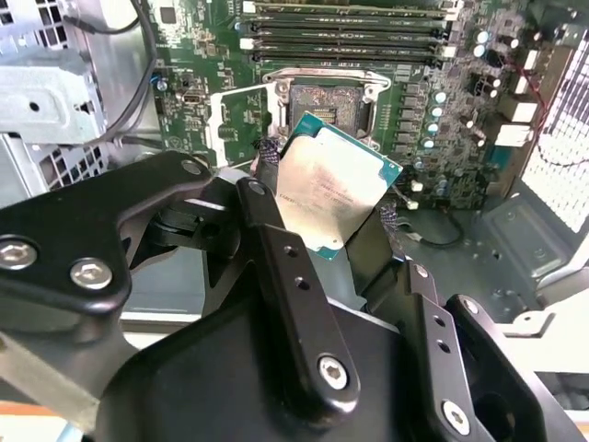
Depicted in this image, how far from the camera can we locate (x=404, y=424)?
0.07 metres

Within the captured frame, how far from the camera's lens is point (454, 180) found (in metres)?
0.34

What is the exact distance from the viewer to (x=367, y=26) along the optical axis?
0.27 metres

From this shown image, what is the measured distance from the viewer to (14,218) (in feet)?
0.20

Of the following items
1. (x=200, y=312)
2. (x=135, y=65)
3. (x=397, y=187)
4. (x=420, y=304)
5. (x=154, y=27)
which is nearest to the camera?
(x=420, y=304)

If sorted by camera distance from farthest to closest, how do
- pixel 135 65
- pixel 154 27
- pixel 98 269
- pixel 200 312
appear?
pixel 135 65, pixel 154 27, pixel 200 312, pixel 98 269

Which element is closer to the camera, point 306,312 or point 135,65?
point 306,312

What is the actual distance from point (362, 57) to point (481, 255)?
186 mm

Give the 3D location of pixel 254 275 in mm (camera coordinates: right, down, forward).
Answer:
(-9, 13, 87)

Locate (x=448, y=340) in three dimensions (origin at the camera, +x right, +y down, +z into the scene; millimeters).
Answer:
(38, 29, 88)

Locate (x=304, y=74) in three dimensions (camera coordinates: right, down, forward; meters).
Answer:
(0.009, -0.115, 0.288)

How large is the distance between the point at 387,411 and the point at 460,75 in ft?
0.95

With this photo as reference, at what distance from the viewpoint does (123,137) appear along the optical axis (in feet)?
1.12

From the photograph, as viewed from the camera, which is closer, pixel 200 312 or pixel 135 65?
pixel 200 312

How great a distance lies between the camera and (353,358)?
76 mm

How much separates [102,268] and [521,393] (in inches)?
3.77

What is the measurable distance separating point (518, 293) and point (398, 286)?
7.31 inches

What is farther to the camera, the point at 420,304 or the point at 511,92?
the point at 511,92

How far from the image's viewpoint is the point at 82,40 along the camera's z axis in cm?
29.2

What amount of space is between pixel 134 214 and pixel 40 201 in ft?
0.06

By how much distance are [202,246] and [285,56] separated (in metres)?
0.22

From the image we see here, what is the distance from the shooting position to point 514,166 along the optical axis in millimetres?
303

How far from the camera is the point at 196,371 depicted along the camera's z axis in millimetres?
58
